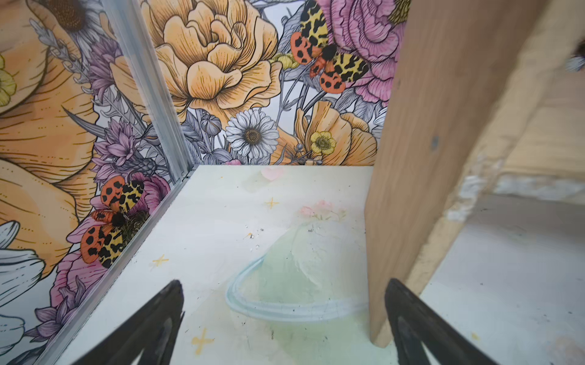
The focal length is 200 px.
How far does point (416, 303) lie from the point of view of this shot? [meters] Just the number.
0.076

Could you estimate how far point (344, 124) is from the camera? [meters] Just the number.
0.454

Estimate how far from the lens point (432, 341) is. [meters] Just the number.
0.066

